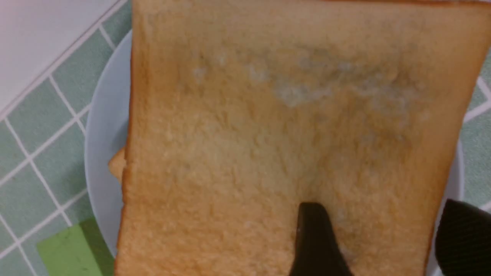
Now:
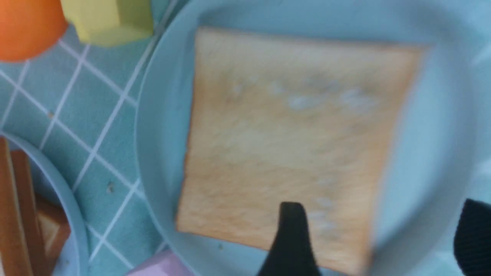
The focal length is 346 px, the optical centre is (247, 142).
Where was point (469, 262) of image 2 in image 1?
on the gripper
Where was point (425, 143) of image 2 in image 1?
out of view
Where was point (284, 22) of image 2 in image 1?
out of view
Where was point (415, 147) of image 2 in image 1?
out of view
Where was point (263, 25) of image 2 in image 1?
out of view
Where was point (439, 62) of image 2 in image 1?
out of view
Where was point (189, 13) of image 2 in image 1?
out of view
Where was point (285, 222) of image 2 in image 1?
on the gripper
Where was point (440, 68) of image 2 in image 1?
out of view
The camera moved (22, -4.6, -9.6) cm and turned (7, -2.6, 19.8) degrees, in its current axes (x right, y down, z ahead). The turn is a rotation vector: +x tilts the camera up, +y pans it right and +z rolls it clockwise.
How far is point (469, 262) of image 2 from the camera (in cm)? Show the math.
Match in image 1: it moves with the camera, so can't triangulate
Depth by eye ≈ 11.1 cm
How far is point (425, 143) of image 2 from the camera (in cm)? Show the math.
Match in image 1: out of view, so can't triangulate
Depth by eye ≈ 18.4 cm
